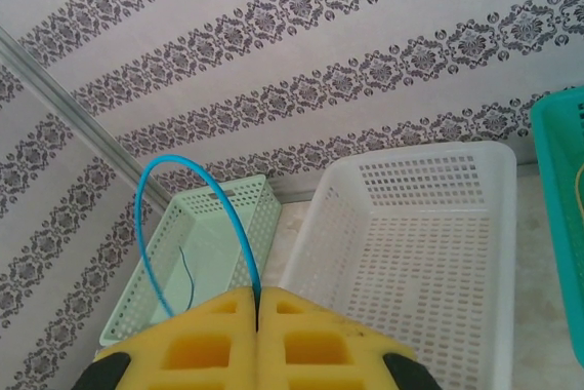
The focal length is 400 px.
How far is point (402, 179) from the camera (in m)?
0.581
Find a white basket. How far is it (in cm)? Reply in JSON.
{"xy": [405, 248], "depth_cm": 58.0}
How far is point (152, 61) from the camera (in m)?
0.705
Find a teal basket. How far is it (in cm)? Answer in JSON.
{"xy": [557, 115], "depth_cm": 50.0}
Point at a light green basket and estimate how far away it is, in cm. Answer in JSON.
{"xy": [196, 224], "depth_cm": 91.6}
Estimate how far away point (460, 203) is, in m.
0.558
